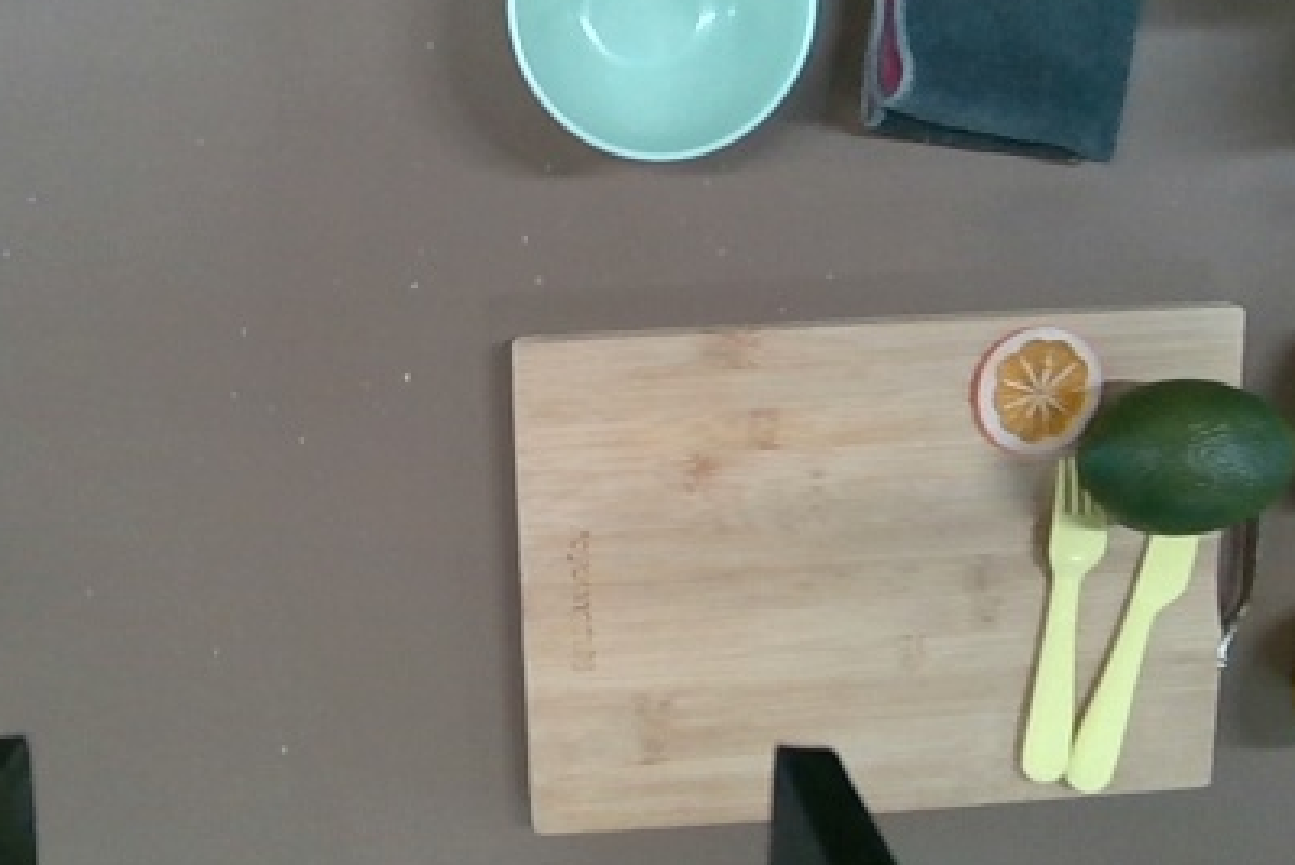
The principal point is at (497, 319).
Question: Determine the 3D coordinates of the orange slice in the camera frame, defined as x right, y down, z forward, and express them in inches.
Answer: (9.4, 1.0, 21.7)

